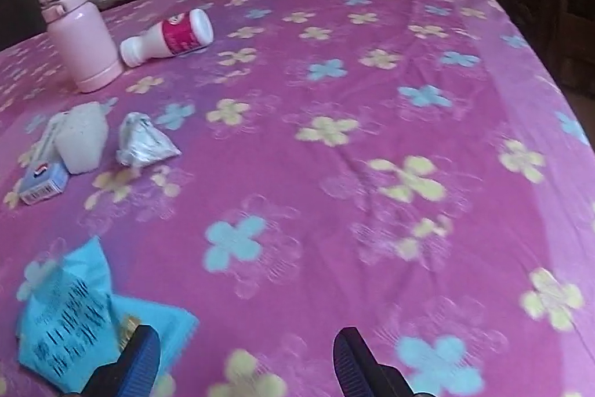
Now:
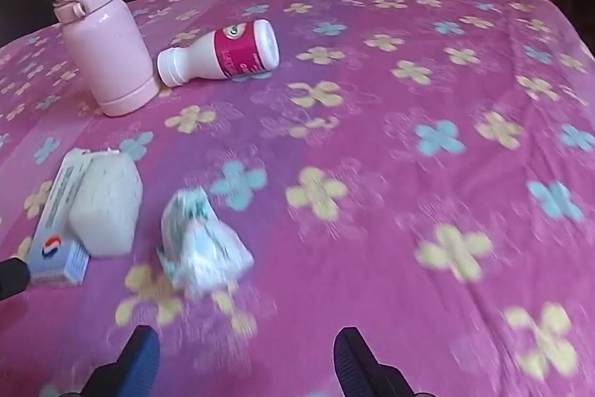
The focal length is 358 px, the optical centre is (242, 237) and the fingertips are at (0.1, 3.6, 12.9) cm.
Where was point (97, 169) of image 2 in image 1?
[75, 112]
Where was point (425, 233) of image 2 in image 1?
[305, 123]
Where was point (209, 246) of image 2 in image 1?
[147, 139]
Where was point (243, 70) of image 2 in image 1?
[184, 47]
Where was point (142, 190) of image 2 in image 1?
[108, 130]
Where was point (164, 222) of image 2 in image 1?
[120, 135]
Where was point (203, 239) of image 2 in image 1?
[143, 134]
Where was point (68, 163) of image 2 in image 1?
[53, 121]
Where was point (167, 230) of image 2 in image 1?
[121, 138]
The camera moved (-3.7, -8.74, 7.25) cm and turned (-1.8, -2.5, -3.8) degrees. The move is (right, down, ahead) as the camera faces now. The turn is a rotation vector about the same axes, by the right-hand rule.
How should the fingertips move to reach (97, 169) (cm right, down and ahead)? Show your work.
Match in image 1: (75, 112)
Lens distortion: too large to triangulate
Estimated depth ≈ 21.3 cm
Right of the camera ≈ -9.3 cm
Down from the camera ≈ -4.3 cm
From the fingertips = (right, down, depth) - fingertips = (-9.3, -4.3, 21.3) - (0.1, 3.6, 12.9) = (-9.4, -7.9, 8.4) cm
Would closing now pinch that exact spot? no
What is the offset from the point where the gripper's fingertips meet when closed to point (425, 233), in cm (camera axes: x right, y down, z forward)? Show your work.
Match in image 1: (305, 123)
Lens distortion: large, but it has little effect on this depth
With the camera's turn undone = (305, 123) rotated by (1.8, 2.5, 3.8) degrees = (330, 114)
Shift in y = 114 - 233 = -119 px
Pixels from centre = 114 - 237 = -123 px
Depth = (focal length * move down - pixels from centre * move ahead) / shift = (358 * (-8.74) - (-123) * 7.25) / (-119) = (-3128.92 - (-891.75)) / (-119) = -2237.17 / (-119) = 18.8 cm
Right of the camera ≈ 10.6 cm
Down from the camera ≈ -0.2 cm
From the fingertips = (right, down, depth) - fingertips = (10.6, -0.2, 18.8) - (0.1, 3.6, 12.9) = (10.5, -3.8, 5.9) cm
Would closing now pinch that exact spot? no
